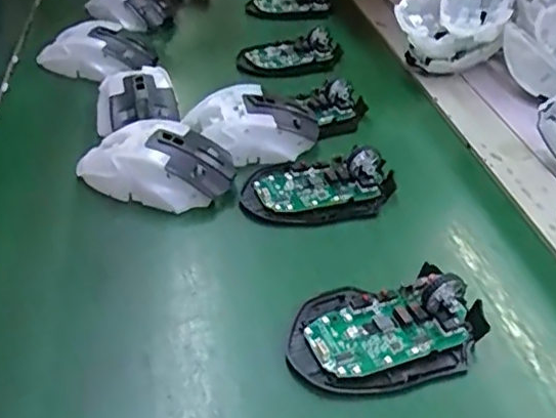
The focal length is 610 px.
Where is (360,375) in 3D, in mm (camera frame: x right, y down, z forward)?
(43, 86, 318)

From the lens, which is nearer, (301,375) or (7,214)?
(301,375)

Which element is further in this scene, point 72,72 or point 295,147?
point 72,72

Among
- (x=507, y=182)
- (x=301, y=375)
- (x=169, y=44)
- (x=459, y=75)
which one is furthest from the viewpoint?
(x=169, y=44)

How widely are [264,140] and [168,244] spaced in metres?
0.117

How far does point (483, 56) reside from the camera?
629 mm

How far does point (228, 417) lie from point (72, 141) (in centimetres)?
31.1

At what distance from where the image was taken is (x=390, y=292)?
357mm

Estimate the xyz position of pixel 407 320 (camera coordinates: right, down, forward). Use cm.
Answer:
(7.3, 6.2, 34.4)

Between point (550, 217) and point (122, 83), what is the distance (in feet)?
1.140

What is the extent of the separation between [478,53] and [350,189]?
0.921 ft

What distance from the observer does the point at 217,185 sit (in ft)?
1.411

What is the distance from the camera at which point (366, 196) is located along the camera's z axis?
44.3 cm

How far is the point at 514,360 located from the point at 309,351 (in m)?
0.113

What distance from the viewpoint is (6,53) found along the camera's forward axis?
0.584m

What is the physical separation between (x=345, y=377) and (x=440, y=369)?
0.175 feet

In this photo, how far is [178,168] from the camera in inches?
16.50

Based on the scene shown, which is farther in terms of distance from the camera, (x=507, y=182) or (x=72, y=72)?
(x=72, y=72)

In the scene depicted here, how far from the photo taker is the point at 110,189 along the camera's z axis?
422mm

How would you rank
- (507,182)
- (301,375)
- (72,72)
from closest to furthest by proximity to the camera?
(301,375), (507,182), (72,72)

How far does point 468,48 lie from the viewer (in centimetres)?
61.6

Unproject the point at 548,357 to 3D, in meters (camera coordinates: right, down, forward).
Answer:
(0.150, 0.082, 0.339)

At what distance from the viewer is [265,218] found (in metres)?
0.419
